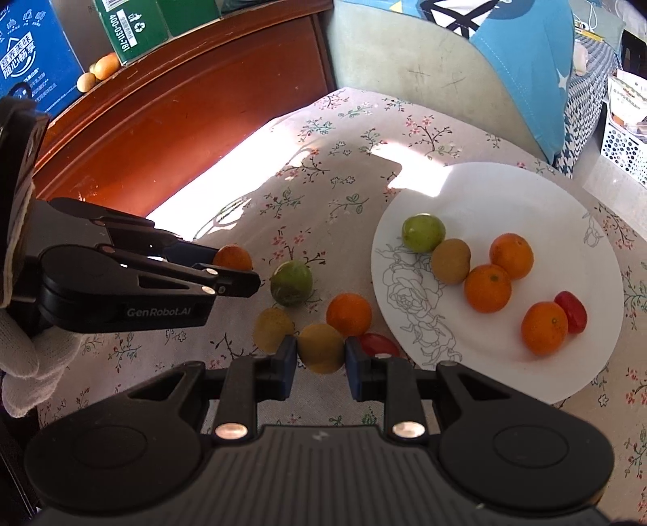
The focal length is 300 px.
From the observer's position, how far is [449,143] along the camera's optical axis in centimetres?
27.0

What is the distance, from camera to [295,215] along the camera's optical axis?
10.50 inches

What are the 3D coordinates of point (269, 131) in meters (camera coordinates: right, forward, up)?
(-0.063, 0.353, 0.180)

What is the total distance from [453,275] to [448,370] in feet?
0.361

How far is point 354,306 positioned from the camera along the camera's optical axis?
0.181 m

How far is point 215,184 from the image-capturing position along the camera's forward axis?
325 mm

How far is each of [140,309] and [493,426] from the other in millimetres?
128

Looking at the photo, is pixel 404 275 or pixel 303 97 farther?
pixel 303 97

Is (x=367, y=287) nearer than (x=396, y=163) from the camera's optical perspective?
Yes

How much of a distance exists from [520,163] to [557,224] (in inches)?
3.16

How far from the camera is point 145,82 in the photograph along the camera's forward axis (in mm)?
226

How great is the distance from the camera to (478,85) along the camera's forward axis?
0.772 feet

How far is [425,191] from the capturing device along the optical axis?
0.230m

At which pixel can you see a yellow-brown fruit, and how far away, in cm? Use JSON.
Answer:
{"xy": [322, 348], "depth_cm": 13.8}

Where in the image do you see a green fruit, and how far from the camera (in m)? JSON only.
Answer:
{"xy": [291, 282], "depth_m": 0.202}

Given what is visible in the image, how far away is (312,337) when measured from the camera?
0.462 ft

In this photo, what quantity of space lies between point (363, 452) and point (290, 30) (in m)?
0.426

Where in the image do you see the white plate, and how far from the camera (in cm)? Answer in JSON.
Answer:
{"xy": [506, 194], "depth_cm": 21.5}

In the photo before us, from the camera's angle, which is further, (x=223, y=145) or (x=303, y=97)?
(x=303, y=97)

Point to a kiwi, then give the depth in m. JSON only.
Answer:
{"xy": [450, 261], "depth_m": 0.178}

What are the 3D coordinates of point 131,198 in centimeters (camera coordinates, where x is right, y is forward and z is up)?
(-22.6, 30.6, 8.9)

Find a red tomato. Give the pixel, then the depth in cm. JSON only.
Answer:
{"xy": [378, 345], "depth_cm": 17.3}
